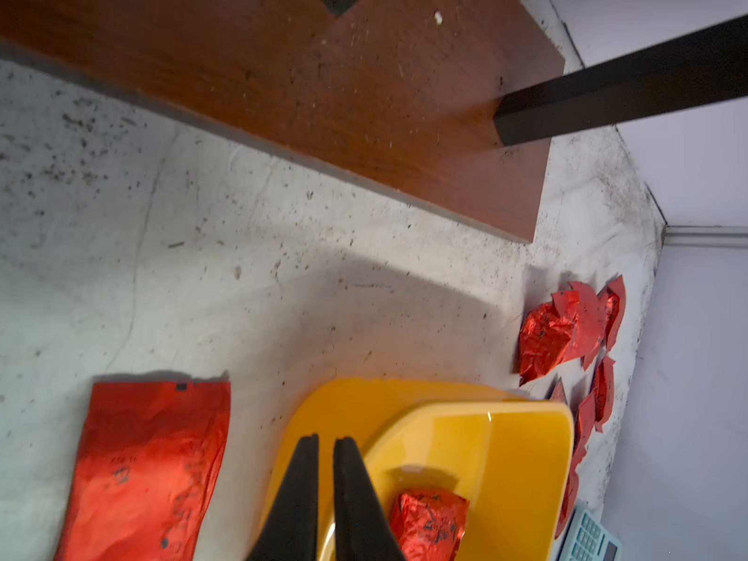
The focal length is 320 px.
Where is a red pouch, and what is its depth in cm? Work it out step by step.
Position in the image: (153, 441)
Endpoints: (77, 457), (213, 487)
Apparent span = √((213 - 77)² + (487 - 457)²) = 139 px
Physical span ≈ 5.5 cm
Distance from the camera = focal length × physical span / apparent span = 320 × 5.5 / 139 = 12.7 cm
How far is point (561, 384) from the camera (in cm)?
39.4
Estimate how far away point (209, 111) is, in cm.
12.1
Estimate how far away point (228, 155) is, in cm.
14.1
